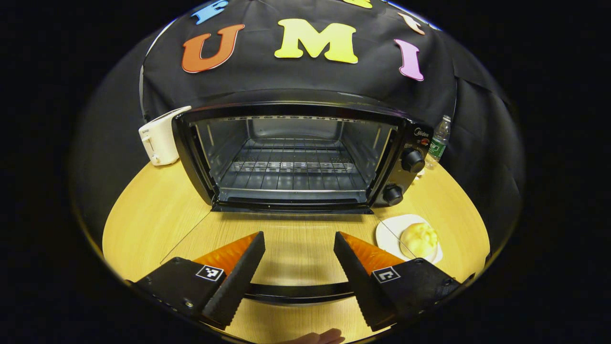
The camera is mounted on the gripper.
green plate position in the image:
Can't see any green plate.
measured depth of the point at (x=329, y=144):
347 mm.
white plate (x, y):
(x=387, y=234)
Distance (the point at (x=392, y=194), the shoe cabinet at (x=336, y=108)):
Can't see any shoe cabinet.
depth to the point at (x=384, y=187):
192 mm.
